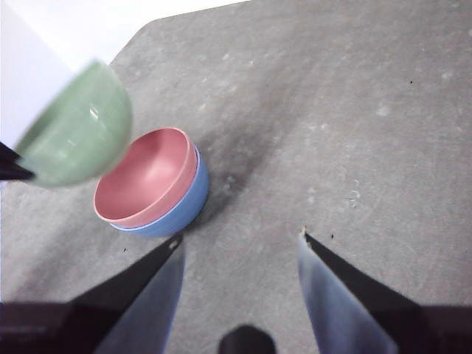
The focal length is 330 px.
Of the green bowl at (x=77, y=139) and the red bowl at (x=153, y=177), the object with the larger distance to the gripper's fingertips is the red bowl.
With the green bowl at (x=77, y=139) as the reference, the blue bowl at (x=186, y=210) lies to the right in the picture.
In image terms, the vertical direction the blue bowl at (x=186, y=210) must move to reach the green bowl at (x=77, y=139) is up.
